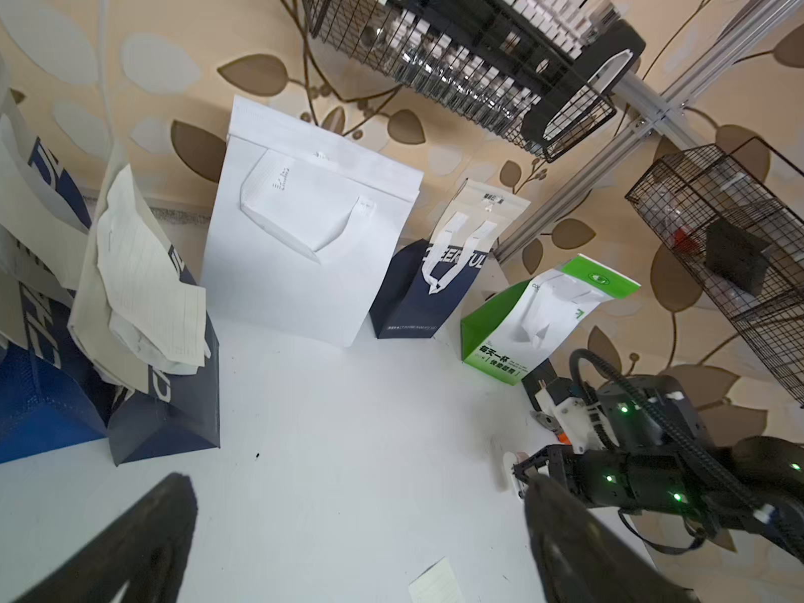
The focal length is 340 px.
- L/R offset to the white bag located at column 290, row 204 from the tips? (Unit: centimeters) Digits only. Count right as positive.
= -8.0
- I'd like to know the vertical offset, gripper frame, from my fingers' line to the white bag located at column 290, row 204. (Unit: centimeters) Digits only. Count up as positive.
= 0.4
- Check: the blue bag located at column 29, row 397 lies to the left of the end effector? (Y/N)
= Y.
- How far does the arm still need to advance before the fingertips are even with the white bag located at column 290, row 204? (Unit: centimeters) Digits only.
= 34.1
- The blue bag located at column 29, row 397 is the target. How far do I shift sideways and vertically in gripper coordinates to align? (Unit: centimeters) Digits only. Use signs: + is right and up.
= [-26.1, -9.6]
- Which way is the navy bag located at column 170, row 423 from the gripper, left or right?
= left
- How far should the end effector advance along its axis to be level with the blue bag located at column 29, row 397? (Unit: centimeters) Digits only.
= 14.3
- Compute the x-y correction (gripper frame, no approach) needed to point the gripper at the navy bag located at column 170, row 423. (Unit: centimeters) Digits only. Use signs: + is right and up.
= [-17.3, -14.5]
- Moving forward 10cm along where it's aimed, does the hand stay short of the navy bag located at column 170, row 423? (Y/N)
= Y.
